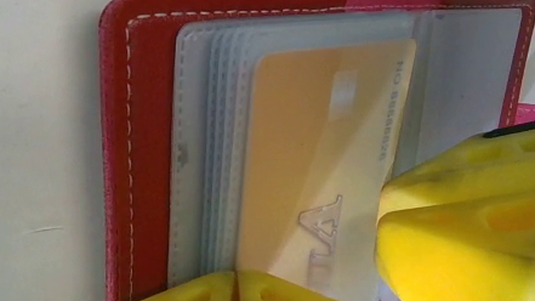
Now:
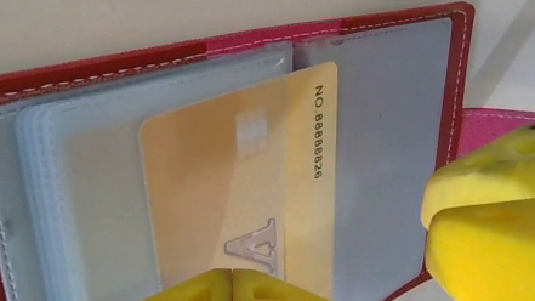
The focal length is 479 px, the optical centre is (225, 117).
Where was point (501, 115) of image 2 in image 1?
out of view
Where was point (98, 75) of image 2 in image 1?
[262, 13]
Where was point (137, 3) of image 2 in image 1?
out of view
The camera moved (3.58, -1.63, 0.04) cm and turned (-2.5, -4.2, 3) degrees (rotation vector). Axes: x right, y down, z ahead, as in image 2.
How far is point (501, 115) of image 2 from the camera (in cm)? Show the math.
Match in image 1: out of view, so can't triangulate
Depth: about 17.1 cm
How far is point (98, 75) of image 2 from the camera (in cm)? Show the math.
Match in image 1: (262, 13)
Lens distortion: small
Without the rotation = (262, 13) rotated by (2.5, 4.2, -3) degrees = (292, -13)
Disparity in x = 292 - 98 = 194 px
Pixels from centre = 292 - 225 = 67 px
Depth = (focal length * move right - pixels from centre * move ahead) / disparity = (479 * 3.58 - 67 * 0.04) / 194 = (1714.82 - 2.68) / 194 = 1712.14 / 194 = 8.8 cm
